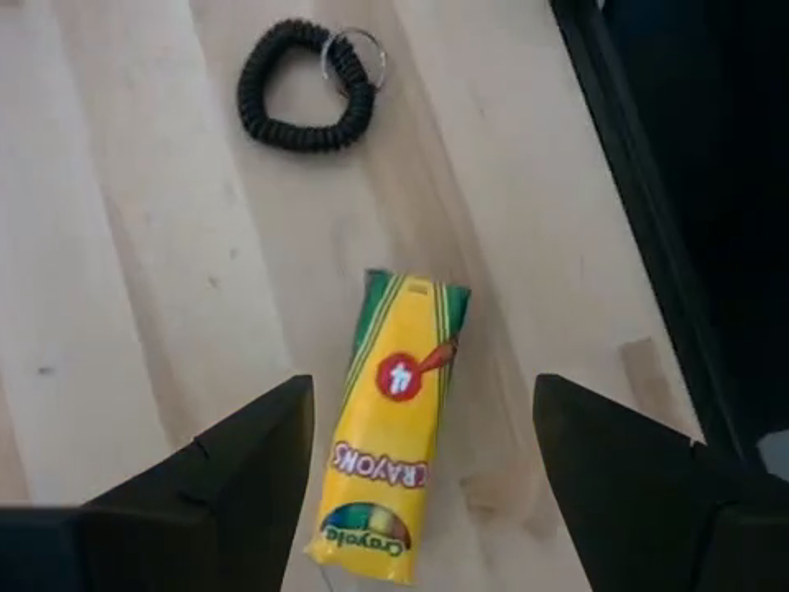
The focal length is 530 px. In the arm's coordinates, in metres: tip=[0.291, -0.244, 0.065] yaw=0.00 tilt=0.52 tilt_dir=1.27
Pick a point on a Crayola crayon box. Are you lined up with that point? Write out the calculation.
Crayola crayon box: pixel (395, 430)
Going straight down, the gripper lands at: (381, 388)
Error right in the picture ≈ 0.005 m
Error up in the picture ≈ -0.013 m
Picture right, in the arm's axes = (cos(yaw), sin(yaw)) = (cos(0.00), sin(0.00)) = (1.000, 0.000)
Picture up, in the arm's axes = (-sin(yaw), cos(yaw)) = (0.000, 1.000)
Move = error right · picture right + error up · picture up = 0.005 · (1.000, 0.000) + (-0.013) · (0.000, 1.000) = (0.005, -0.013) m
New position = tip + move = (0.291, -0.244) + (0.005, -0.013) = (0.296, -0.257) m
Length of the move = √(0.005² + (-0.013)²) = 0.014 m
Lined up (within 0.02 m)? 0.014 < 0.02, so yes
